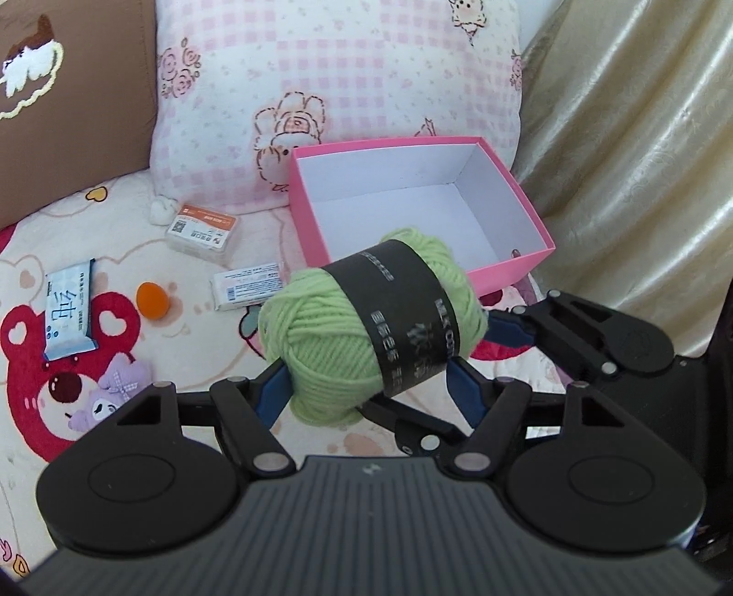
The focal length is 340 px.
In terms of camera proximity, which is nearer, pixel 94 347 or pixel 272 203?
pixel 94 347

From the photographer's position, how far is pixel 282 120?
1.272 ft

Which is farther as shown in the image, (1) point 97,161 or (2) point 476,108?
(2) point 476,108

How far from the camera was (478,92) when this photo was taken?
480 mm

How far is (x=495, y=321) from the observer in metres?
0.174

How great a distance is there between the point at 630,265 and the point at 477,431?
66.4cm

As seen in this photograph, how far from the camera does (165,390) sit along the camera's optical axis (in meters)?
0.083

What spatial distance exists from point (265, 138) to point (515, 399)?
1.332ft

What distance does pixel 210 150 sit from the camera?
36.3 cm

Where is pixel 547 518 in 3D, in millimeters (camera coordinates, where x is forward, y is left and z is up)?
(41, -30, -39)

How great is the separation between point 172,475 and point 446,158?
20.04 inches

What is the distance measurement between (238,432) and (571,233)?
0.774 metres

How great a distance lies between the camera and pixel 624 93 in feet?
1.606

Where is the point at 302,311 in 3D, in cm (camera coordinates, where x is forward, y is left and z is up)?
(13.4, 2.7, -1.1)

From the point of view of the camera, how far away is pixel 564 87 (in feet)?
1.890

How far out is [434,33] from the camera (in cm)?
40.1

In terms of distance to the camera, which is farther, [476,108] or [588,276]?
[588,276]

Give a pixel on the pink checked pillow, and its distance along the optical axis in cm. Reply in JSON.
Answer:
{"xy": [343, 92], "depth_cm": 40.9}

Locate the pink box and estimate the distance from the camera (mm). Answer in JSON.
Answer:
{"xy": [526, 261], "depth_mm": 391}
